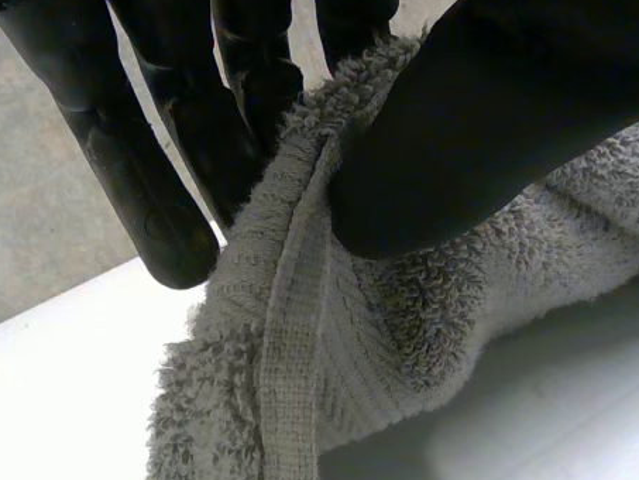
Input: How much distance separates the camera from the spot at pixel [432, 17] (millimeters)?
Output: roughly 710 mm
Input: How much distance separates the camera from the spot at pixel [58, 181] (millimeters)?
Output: roughly 612 mm
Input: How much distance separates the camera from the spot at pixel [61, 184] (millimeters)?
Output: roughly 613 mm
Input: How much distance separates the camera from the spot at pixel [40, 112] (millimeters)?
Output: roughly 593 mm
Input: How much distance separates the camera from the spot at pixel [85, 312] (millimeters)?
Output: roughly 536 mm
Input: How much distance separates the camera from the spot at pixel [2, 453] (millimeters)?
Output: roughly 342 mm
